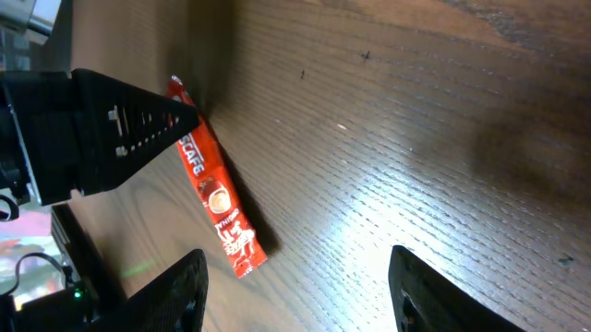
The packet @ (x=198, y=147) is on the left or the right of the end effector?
Left
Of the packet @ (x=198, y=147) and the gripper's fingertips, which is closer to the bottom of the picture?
The gripper's fingertips
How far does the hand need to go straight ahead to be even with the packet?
13.2 cm
